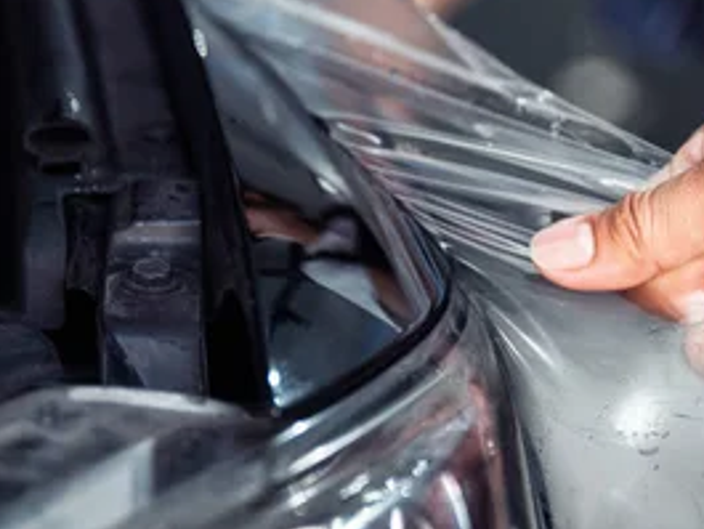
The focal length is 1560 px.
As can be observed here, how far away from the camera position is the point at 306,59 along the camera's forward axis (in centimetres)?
71

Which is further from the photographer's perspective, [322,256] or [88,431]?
[322,256]

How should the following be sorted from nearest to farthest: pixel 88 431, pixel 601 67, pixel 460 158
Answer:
pixel 88 431
pixel 460 158
pixel 601 67

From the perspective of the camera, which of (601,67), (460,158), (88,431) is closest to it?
(88,431)

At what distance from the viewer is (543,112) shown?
25.5 inches

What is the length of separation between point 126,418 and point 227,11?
0.38m

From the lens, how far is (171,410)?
0.43m

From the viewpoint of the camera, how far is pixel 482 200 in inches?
23.5

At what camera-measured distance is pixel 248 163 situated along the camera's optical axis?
587 millimetres

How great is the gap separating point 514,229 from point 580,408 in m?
0.08

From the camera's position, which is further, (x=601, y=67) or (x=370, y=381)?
(x=601, y=67)

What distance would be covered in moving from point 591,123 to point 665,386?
0.46 feet

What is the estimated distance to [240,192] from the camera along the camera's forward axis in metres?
0.55

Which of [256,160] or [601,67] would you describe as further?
[601,67]

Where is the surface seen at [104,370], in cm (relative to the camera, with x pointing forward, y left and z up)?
(49, 8, -3)

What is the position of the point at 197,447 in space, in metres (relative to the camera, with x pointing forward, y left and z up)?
(0.42, 0.04, -0.05)

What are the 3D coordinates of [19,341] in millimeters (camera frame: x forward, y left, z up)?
(497, 104, -24)

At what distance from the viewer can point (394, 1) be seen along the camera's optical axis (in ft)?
2.45

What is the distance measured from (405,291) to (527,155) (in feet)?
0.38

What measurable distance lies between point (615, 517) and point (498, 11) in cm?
63

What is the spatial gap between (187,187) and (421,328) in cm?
13

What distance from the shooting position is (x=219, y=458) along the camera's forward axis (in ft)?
1.36

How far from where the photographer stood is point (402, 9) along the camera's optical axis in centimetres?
74
